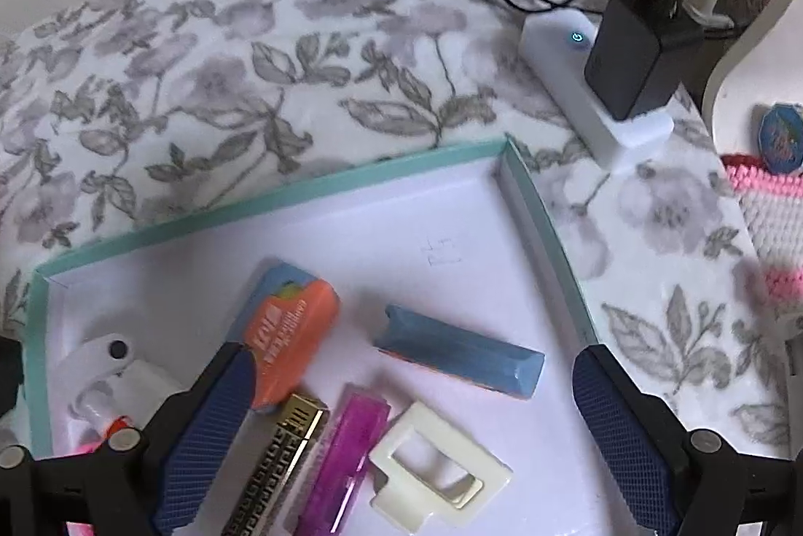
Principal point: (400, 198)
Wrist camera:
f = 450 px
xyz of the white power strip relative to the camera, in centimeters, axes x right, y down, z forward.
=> (9.7, -8.9, 25.1)
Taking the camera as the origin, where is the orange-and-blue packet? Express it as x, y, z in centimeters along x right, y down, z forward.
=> (-5.4, 5.2, 19.0)
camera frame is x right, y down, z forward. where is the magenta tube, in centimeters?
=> (-3.1, 10.8, 17.5)
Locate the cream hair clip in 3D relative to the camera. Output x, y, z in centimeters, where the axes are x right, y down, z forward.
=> (1.3, 11.5, 18.2)
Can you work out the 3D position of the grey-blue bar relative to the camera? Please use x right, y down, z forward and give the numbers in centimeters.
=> (2.0, 5.1, 16.8)
